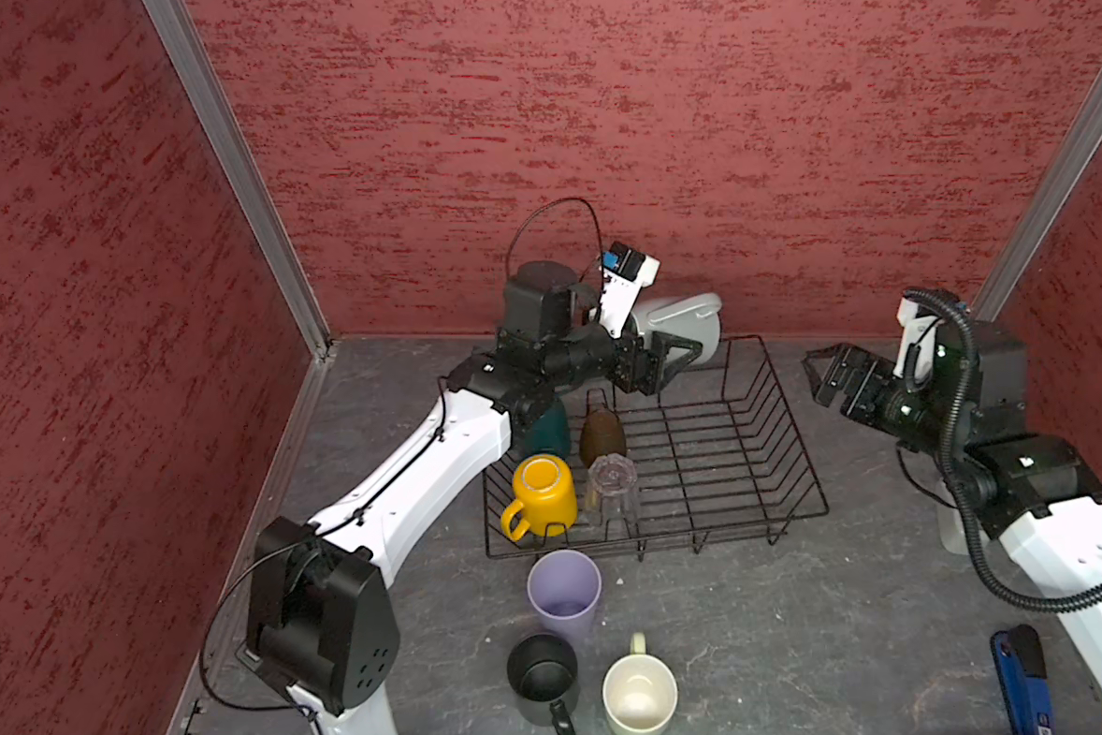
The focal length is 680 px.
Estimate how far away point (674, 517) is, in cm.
99.9
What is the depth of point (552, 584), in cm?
83.0
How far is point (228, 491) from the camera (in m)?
0.995
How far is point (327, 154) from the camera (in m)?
0.988
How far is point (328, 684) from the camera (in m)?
0.472
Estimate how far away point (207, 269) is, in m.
0.937
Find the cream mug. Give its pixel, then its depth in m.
(641, 693), 0.827 m
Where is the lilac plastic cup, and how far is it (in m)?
(565, 584), 0.832 m
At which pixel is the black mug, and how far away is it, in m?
(543, 671), 0.842 m
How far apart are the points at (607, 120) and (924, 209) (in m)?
0.520
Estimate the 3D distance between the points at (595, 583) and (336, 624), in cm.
39.1
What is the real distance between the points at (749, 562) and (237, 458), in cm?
77.3
